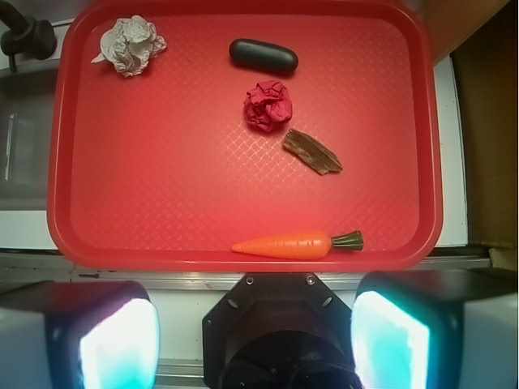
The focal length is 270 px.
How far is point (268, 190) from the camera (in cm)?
28.4
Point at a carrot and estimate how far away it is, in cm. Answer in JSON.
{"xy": [288, 243], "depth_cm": 26.0}
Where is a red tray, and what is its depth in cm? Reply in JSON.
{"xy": [243, 254], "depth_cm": 27.4}
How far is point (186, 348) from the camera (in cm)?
28.2
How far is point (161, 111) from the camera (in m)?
0.294
